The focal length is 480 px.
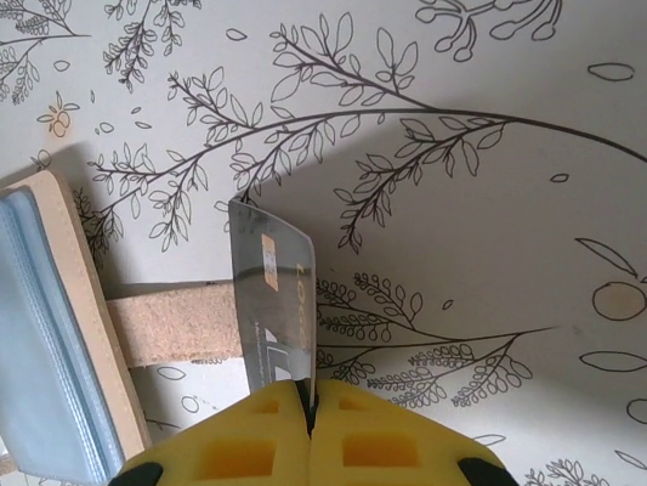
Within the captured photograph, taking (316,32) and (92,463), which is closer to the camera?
(316,32)

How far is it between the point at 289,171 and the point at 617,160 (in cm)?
6.6

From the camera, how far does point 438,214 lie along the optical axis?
0.10 metres

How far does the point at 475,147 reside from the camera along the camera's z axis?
94 mm

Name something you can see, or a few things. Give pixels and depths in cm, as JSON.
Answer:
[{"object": "dark grey card", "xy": [270, 286], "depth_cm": 11.1}]

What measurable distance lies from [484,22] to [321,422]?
0.250 feet

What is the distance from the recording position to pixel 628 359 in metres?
0.09

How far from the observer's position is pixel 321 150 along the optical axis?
0.11m

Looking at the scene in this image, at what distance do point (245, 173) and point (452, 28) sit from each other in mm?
57

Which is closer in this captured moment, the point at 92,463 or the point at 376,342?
the point at 376,342

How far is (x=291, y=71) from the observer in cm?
10.5

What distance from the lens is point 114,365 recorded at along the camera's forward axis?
0.14 meters

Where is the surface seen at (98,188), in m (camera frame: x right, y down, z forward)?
(-0.068, -0.016, 0.139)

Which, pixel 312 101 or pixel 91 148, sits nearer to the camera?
pixel 312 101

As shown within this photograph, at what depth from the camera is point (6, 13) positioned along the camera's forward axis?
0.14 m

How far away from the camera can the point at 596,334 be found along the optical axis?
0.309ft

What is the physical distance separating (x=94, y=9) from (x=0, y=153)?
6.6cm

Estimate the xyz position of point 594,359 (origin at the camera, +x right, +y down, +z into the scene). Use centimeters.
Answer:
(5.3, 2.3, 9.6)
